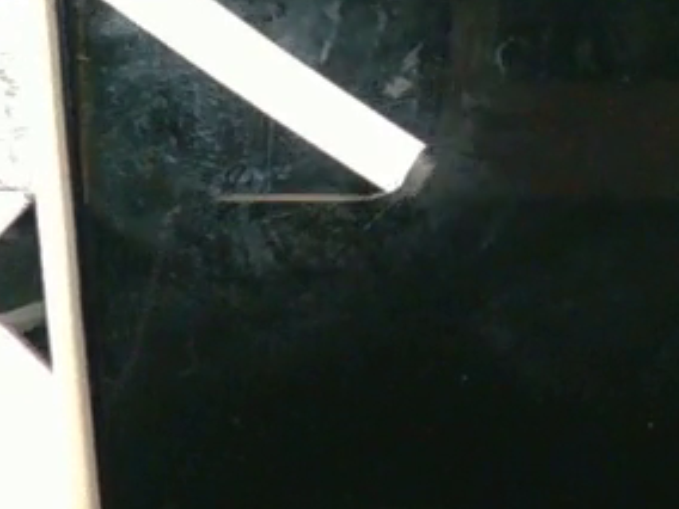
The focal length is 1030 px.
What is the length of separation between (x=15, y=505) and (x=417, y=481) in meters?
0.229

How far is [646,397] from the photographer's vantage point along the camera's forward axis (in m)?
0.083

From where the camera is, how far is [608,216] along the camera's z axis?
0.080 meters

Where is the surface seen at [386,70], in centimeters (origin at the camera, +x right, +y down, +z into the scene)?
(0.4, -1.4, 8.0)

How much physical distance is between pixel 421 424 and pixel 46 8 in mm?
45

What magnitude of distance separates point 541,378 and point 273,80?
32 millimetres

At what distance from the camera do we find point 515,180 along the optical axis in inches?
3.17

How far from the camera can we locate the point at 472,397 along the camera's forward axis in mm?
86

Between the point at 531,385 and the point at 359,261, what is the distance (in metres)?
0.018

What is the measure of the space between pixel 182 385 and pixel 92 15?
1.23 inches

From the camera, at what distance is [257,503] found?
0.092 m

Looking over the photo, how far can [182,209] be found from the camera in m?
0.086

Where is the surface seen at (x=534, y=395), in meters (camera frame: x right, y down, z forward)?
(0.016, 0.012, 0.085)

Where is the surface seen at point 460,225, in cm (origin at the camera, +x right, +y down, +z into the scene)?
(1.0, -0.2, 8.2)

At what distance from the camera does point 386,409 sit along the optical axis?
0.088 metres

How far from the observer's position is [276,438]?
0.090m

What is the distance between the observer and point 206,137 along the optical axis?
0.084m
